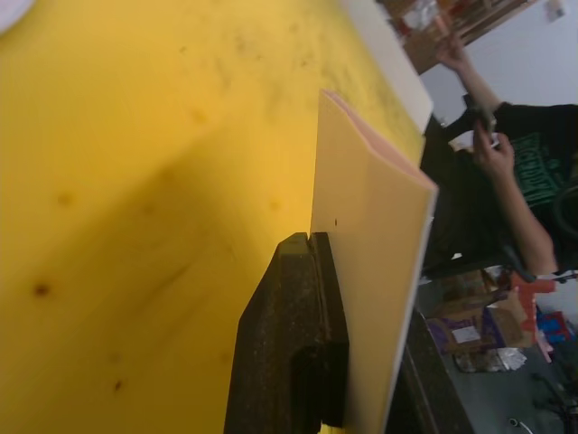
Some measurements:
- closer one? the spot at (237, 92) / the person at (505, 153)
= spot at (237, 92)
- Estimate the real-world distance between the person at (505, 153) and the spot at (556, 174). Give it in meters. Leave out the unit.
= 0.137
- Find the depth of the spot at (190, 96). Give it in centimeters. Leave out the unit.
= 14.2
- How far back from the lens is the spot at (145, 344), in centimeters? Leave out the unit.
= 9.5
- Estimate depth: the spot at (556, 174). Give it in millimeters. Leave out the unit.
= 909
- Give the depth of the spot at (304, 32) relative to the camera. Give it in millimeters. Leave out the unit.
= 245
